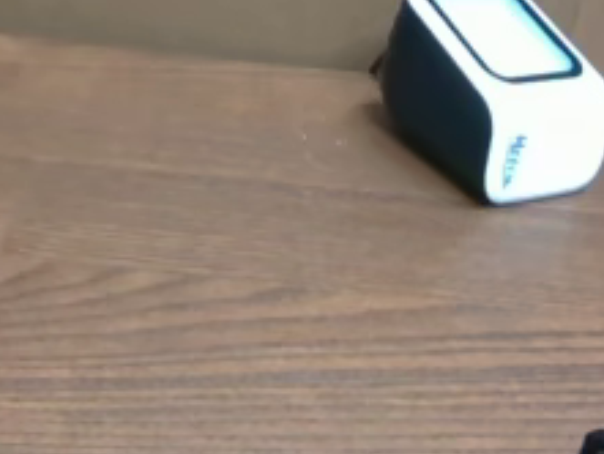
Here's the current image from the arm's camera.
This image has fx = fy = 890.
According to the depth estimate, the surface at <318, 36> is sixty-four centimetres from the camera.
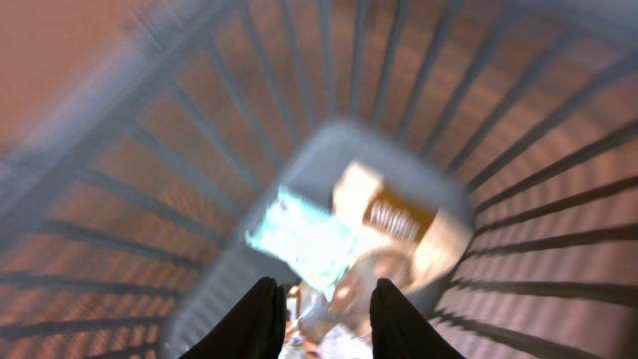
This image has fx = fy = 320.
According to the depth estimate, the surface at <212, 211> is thirty-two centimetres from the camera.
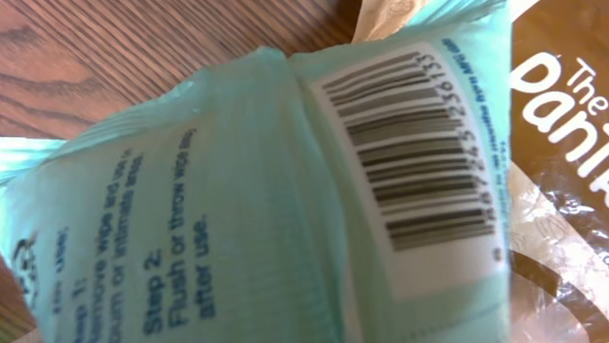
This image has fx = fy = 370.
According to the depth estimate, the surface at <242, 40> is fourteen centimetres from the camera.
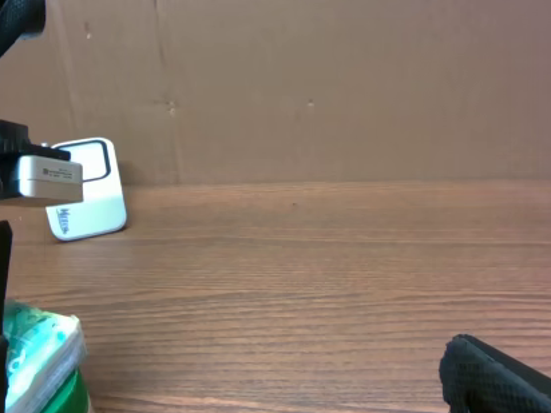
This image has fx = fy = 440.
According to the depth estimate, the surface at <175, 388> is thirty-one centimetres from the camera.
